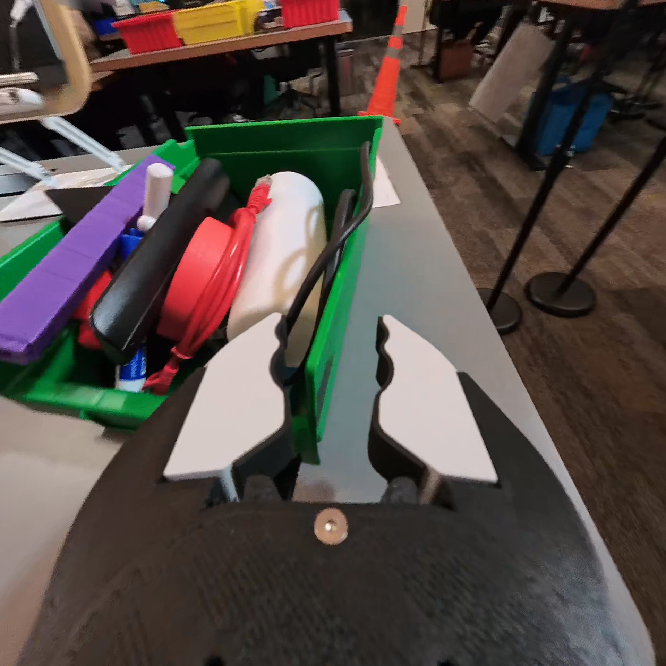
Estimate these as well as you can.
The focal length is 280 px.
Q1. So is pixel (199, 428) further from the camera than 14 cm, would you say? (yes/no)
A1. No.

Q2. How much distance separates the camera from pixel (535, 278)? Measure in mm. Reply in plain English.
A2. Pixel (535, 278) sits 1194 mm from the camera.

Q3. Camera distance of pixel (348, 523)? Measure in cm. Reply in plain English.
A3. The camera is separated from pixel (348, 523) by 5.2 cm.

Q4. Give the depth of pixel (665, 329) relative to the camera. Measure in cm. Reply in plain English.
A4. The z-distance from the camera to pixel (665, 329) is 101.7 cm.

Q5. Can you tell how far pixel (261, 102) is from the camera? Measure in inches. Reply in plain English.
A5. From where the picture was taken, pixel (261, 102) is about 113.0 in away.

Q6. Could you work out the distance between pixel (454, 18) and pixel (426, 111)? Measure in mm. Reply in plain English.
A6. A string stretched from pixel (454, 18) to pixel (426, 111) would measure 1278 mm.

